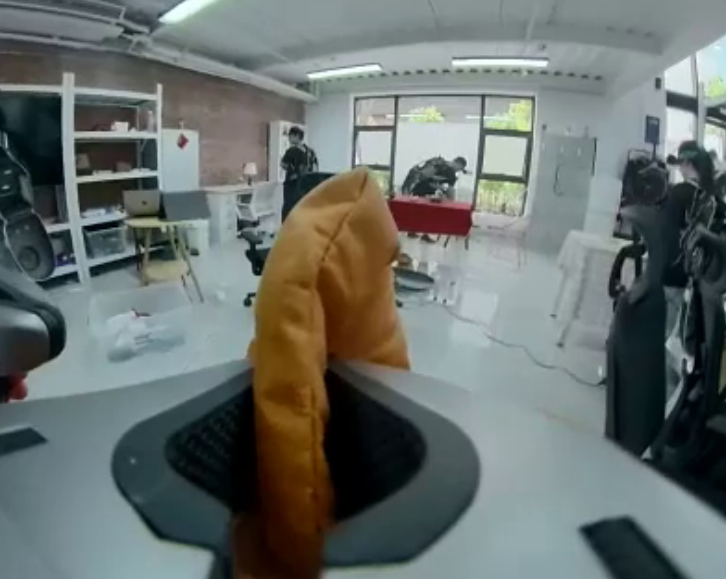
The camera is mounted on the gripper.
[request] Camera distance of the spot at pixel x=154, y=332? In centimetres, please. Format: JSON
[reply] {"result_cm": 143.6}
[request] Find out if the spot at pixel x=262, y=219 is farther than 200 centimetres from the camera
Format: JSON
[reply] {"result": true}
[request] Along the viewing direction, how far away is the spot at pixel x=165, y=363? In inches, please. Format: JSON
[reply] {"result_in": 57.5}
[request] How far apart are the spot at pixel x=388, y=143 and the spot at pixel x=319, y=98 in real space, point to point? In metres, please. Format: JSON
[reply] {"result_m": 1.726}
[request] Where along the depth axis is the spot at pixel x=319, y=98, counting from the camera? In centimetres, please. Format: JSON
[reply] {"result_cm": 474.4}
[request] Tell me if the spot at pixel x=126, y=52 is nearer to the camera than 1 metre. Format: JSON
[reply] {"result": false}
